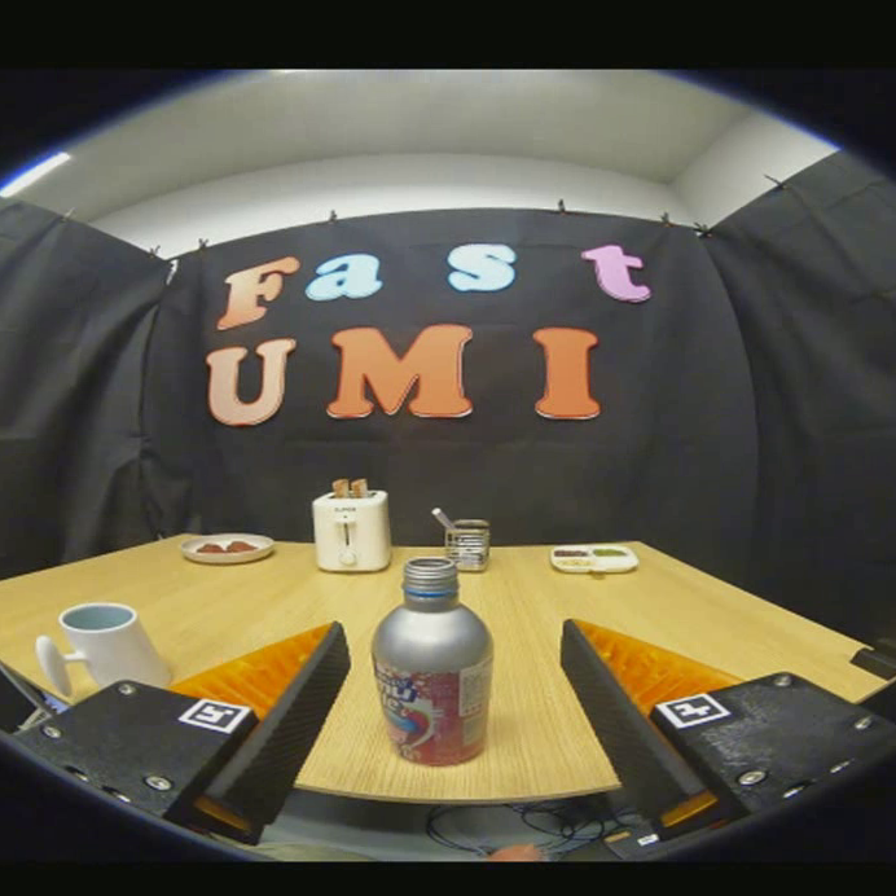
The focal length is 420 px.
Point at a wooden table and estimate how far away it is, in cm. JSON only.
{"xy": [741, 620], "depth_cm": 38.4}
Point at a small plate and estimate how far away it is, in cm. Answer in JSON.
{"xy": [228, 549], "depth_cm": 79.7}
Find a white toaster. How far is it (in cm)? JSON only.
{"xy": [350, 531], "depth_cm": 72.5}
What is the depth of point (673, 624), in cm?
41.8
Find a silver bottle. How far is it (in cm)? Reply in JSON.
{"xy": [430, 663], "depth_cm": 20.3}
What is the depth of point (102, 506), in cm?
93.5
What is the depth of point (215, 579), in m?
0.65
